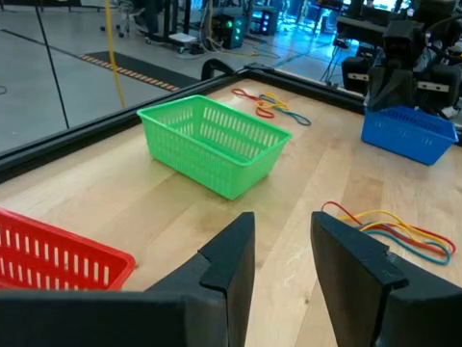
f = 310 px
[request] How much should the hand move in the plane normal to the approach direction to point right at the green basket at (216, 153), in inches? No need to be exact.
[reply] Shift 2 in to the left and 1 in down.
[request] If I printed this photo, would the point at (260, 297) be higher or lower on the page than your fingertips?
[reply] In the photo, the point at (260, 297) appears lower than the fingertips.
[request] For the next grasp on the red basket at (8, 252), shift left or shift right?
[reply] Left, no doubt.
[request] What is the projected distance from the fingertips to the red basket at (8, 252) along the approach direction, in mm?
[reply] 77 mm or so.
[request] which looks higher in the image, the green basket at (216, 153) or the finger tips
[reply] In the image, the green basket at (216, 153) appears higher than the finger tips.
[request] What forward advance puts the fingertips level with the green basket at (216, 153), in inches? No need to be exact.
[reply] Roughly 8 in.
